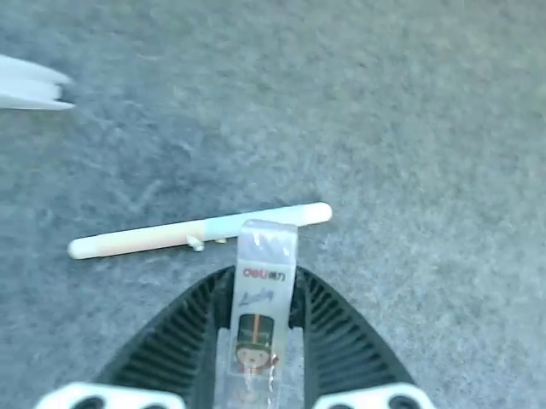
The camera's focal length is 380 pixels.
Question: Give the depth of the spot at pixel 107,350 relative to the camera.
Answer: 19.8 cm.

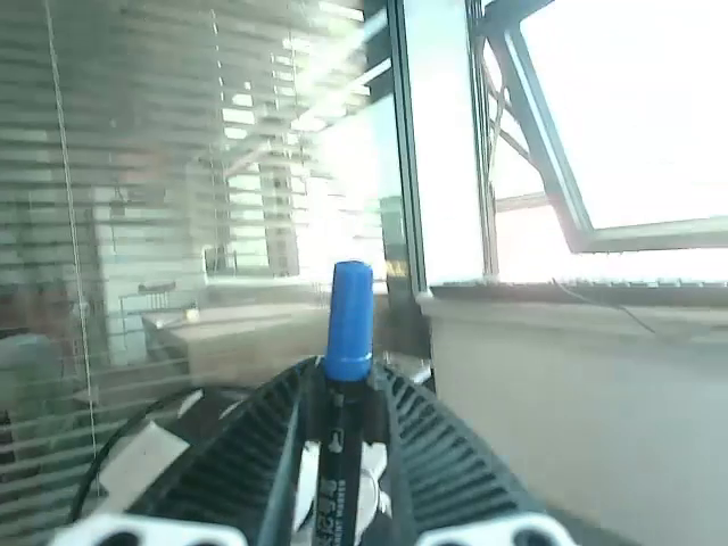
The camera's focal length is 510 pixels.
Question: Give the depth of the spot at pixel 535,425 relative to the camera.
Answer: 71.1 cm.

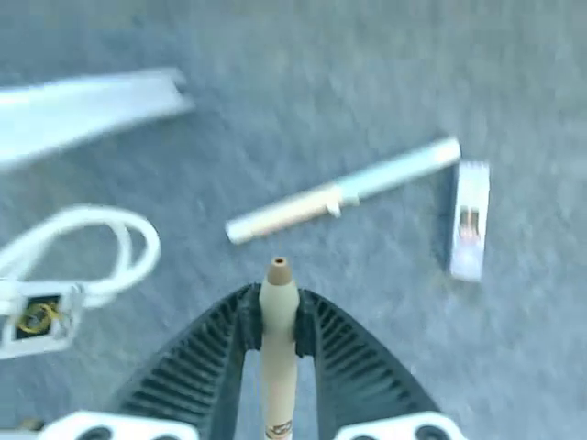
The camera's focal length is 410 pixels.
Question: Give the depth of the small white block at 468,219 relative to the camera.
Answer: 22.2 cm.

